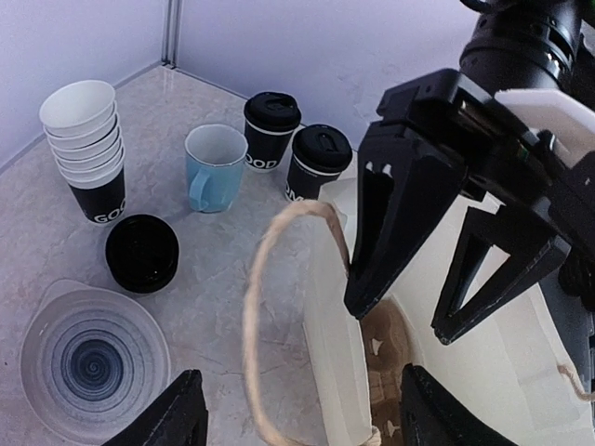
Input: Which half of the frame is the worse place to drop a tool that must not touch the low black round lid at (141,253), left or right?
Output: left
Input: If this photo were mirrored left to right, would the low black round lid at (141,253) end up on the left half?
Output: no
Input: In pixel coordinates with the origin at the top-left and y increasing downward, which has the larger y value: the light blue ceramic mug at (214,173) or the low black round lid at (141,253)?
Output: the low black round lid
